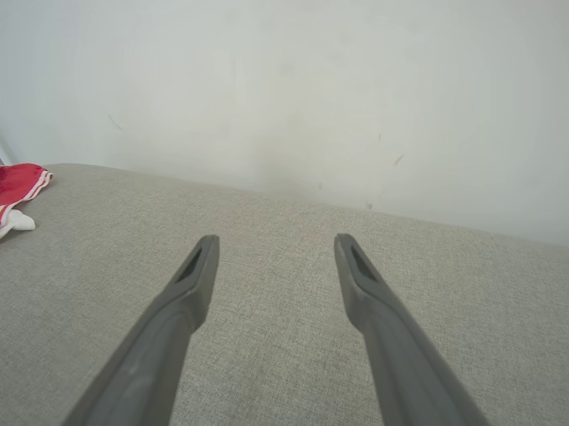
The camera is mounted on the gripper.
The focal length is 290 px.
<question>Is the pale wall at (323, 89) further away from the camera than the spot at (111, 276)? Write 1 for yes and 0 for no.</question>
<answer>1</answer>
<question>Tell me the distance between the camera and the spot at (149, 184). (in centimeters) Digits only.</question>
<answer>39.0</answer>
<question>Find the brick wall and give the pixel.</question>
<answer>not in frame</answer>
<question>So is the spot at (52, 67) further from the camera than 35 cm, would you say? Write 1 for yes and 0 for no.</question>
<answer>1</answer>
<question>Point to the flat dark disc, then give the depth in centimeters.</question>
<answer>flat dark disc not visible</answer>
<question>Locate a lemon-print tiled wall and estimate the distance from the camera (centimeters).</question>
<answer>lemon-print tiled wall not found</answer>
